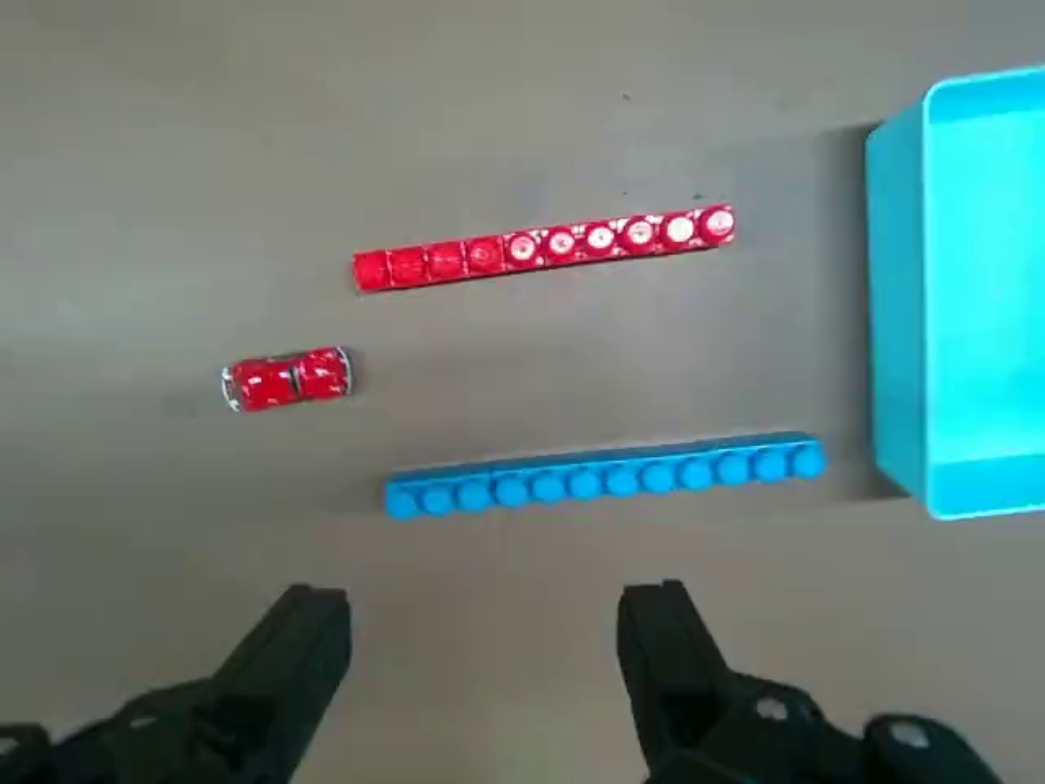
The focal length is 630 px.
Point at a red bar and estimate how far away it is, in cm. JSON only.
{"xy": [706, 227], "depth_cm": 49.7}
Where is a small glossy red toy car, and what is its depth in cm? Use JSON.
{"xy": [263, 383], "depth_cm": 54.4}
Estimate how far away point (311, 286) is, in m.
0.56
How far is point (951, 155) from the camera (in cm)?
52.8
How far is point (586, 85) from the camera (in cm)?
52.7
